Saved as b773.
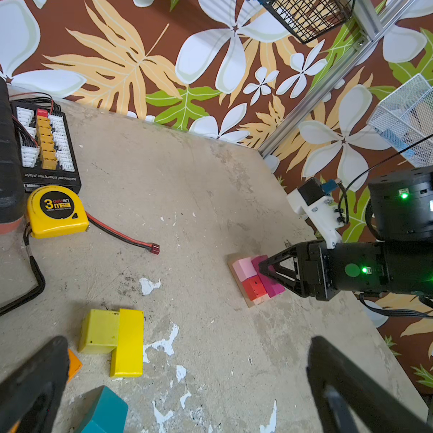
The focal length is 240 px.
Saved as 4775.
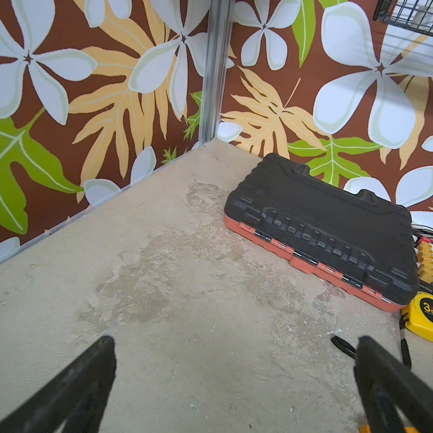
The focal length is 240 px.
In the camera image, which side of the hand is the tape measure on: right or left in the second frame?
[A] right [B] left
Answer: [A] right
